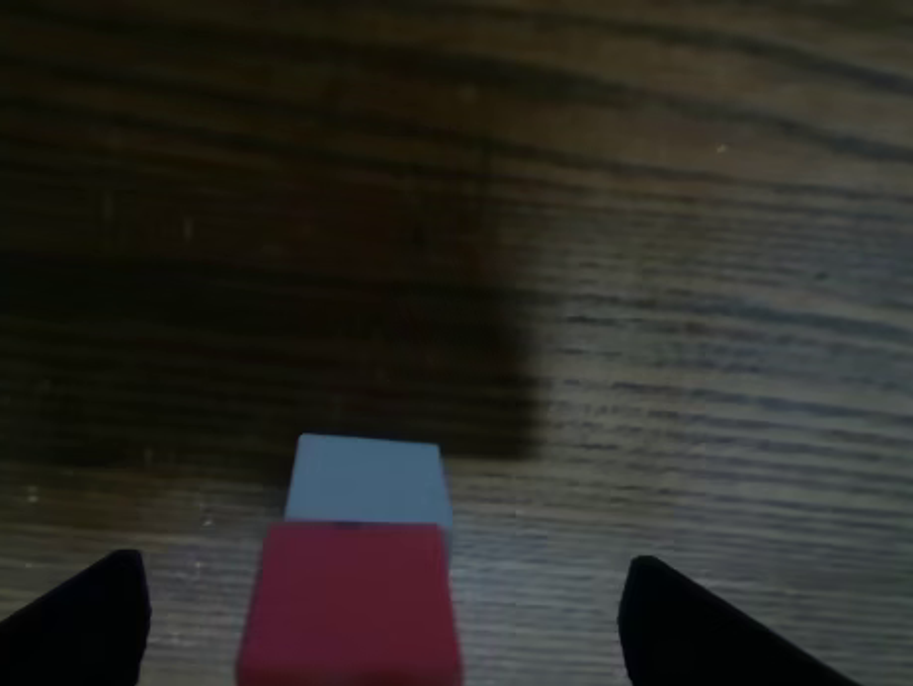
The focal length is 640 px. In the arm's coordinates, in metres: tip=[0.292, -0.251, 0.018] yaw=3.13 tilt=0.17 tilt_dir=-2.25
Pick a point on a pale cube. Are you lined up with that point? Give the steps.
Pale cube: pixel (372, 481)
Where the gripper would land: (371, 494)
Gap right in the picture ≈ 0.001 m
Gap up in the picture ≈ 0.011 m
Picture right, in the arm's axes = (cos(yaw), sin(yaw)) = (cos(3.13), sin(3.13)) = (-1.000, 0.012)
Picture up, in the arm's axes = (-sin(yaw), cos(yaw)) = (-0.012, -1.000)
Move = gap right × picture right + gap up × picture up = 0.001 × (-1.000, 0.012) + 0.011 × (-0.012, -1.000) = (-0.001, -0.011) m
New position = tip + move = (0.292, -0.251) + (-0.001, -0.011) = (0.291, -0.262) m
Distance to move = √((-0.001)² + (-0.011)²) = 0.011 m
Lined up (within 0.02 m)? 0.011 < 0.02, so yes
